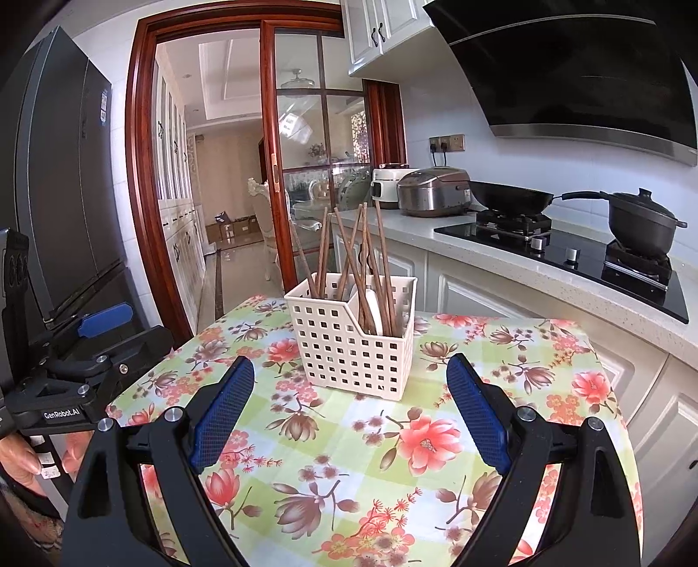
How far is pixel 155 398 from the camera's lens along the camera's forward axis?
1.130 ft

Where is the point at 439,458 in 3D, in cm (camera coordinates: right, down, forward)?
(9.8, 19.1, 24.6)

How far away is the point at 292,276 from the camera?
5.229 feet

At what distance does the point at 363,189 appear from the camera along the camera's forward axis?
5.605ft

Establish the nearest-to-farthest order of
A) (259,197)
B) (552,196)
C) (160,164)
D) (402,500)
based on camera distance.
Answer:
(402,500) → (552,196) → (160,164) → (259,197)

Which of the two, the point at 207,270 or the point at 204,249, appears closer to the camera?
the point at 207,270

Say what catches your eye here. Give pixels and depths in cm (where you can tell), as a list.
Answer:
- dark fridge (61, 183)
- pale spoon (374, 311): 35.0 cm
- floral tablecloth (362, 441): 28.4 cm
- cream perforated utensil basket (349, 345): 32.1 cm

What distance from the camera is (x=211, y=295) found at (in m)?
2.663

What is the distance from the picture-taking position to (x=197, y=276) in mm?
2682

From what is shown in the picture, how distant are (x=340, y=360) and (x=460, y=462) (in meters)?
0.197

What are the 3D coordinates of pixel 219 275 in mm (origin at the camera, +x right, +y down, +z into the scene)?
(-1743, -172, 3275)

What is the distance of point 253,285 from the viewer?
9.228 ft

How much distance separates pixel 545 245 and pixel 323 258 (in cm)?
56.8

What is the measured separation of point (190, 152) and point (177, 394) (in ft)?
17.237

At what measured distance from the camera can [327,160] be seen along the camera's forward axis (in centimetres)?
151.4

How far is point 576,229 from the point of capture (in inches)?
30.04

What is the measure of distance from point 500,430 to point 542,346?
0.438m

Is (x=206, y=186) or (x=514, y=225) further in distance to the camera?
(x=206, y=186)
